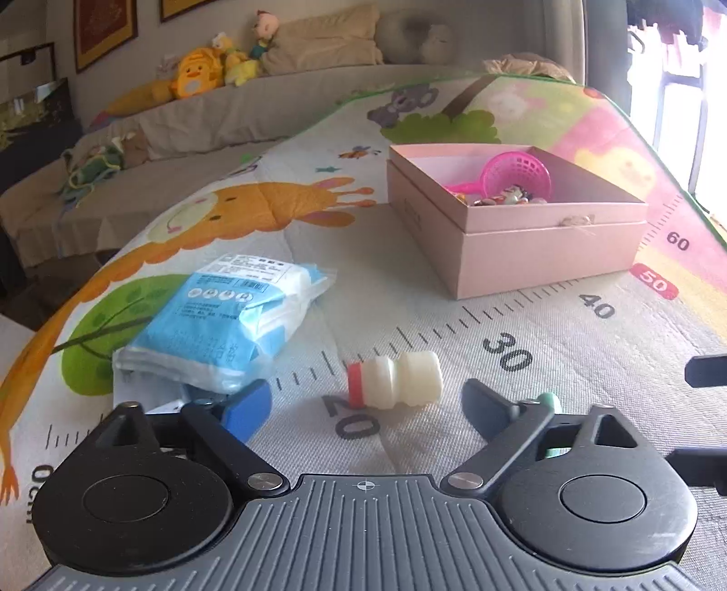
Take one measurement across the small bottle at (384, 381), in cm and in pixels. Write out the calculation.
True size: about 4.3 cm
Opposite edges: (348, 386), (441, 375)
Size in pixels = sqrt((441 - 348)^2 + (386 - 375)^2) = 94 px
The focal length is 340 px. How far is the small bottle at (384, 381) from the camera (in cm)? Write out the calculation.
Depth = focal length * true size / size in pixels = 340 * 4.3 / 94 = 15.6 cm
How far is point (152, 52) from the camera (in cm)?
117.8
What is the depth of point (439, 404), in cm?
16.3
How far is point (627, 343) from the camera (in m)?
0.18
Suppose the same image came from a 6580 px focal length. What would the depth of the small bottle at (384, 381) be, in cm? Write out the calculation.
Depth = focal length * true size / size in pixels = 6580 * 4.3 / 94 = 301.0 cm
